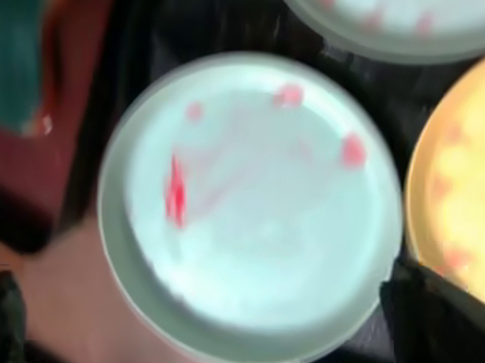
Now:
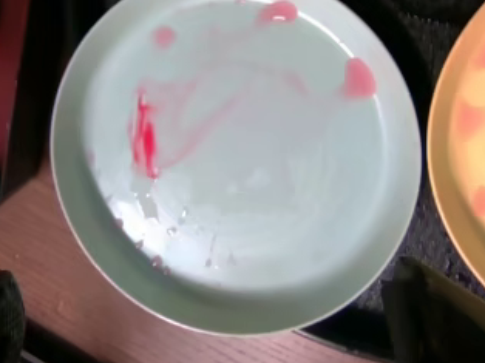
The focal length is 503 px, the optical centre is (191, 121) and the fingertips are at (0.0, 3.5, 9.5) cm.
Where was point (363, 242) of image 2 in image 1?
[356, 289]
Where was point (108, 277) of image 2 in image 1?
[141, 311]
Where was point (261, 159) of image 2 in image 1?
[271, 216]
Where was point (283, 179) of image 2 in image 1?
[289, 233]
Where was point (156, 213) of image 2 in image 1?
[183, 258]
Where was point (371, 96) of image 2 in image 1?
[361, 166]
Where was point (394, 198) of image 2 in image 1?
[381, 252]
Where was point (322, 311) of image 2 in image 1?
[320, 346]
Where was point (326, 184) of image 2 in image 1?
[325, 239]
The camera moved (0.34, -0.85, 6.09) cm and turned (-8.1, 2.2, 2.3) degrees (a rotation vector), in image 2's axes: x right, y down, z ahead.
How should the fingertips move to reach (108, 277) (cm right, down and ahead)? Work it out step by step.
Match in image 1: (141, 311)
Lens distortion: small
Corrected for the turn = (141, 311) rotated by (8.1, -2.2, -2.3) degrees = (130, 236)
Disparity in y = 236 - 277 = -41 px
Pixels from centre = 236 - 121 = 115 px
Depth = (focal length * move down - pixels from centre * move ahead) / disparity = (503 * (-0.85) - 115 * 6.09) / (-41) = (-427.55 - 700.35) / (-41) = -1127.9 / (-41) = 27.5 cm
Right of the camera = (x - centre x) * depth / focal length = (108 - 191) * 27.5 / 503 = -4.5 cm
Down from the camera = (y - centre y) * depth / focal length = (277 - 121) * 27.5 / 503 = 8.5 cm
Offset = (right, down, depth) - fingertips = (-4.5, 8.5, 27.5) - (0.0, 3.5, 9.5) = (-4.5, 5.0, 18.0) cm
Would closing now pinch that exact spot? no
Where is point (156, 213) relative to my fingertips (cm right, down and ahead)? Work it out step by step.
Match in image 1: (183, 258)
Lens distortion: small
Corrected for the turn = (183, 258) rotated by (8.1, -2.2, -2.3) degrees = (168, 185)
Disparity in y = 185 - 213 = -28 px
Pixels from centre = 185 - 121 = 64 px
Depth = (focal length * move down - pixels from centre * move ahead) / disparity = (503 * (-0.85) - 64 * 6.09) / (-28) = (-427.55 - 389.76) / (-28) = -817.31 / (-28) = 29.2 cm
Right of the camera = (x - centre x) * depth / focal length = (156 - 191) * 29.2 / 503 = -2.0 cm
Down from the camera = (y - centre y) * depth / focal length = (213 - 121) * 29.2 / 503 = 5.3 cm
Offset = (right, down, depth) - fingertips = (-2.0, 5.3, 29.2) - (0.0, 3.5, 9.5) = (-2.0, 1.8, 19.7) cm
Would closing now pinch that exact spot? no
